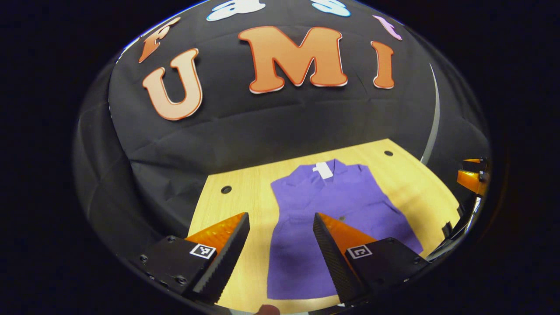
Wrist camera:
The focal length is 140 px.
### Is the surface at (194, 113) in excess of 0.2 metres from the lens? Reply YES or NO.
YES

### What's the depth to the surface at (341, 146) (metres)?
Depth: 0.713 metres.

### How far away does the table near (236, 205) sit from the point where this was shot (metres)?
0.529 metres or so.

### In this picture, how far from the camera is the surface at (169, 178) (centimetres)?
64.2 centimetres, roughly.

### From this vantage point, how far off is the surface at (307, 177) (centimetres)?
About 60.0 centimetres from the camera.

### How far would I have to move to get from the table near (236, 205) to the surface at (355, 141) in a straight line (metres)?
Approximately 0.707 metres.

